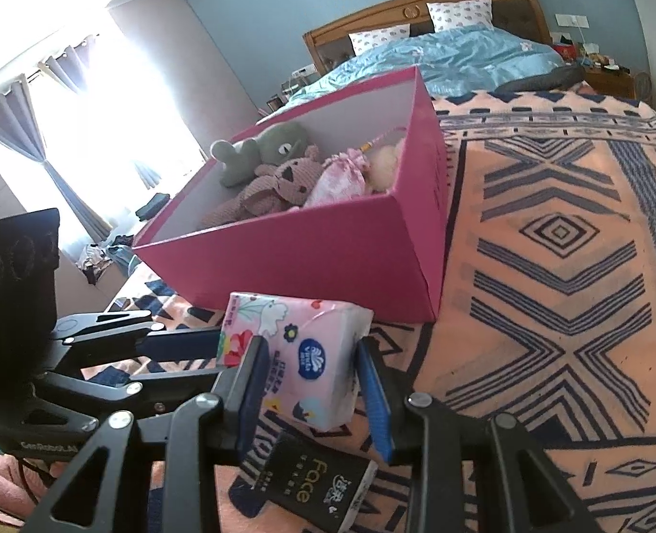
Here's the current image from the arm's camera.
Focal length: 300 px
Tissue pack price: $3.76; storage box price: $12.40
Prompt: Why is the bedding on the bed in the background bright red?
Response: It is light blue, not red.

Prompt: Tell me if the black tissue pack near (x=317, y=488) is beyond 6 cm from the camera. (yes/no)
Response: Yes.

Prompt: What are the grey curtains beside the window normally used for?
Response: They are normally used to block or regulate the light entering through the window.

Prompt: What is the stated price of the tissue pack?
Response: The stated price of the tissue pack is $3.76.

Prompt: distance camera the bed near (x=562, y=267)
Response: Roughly 15.9 cm.

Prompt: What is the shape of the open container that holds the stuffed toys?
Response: The container is a rectangular box.

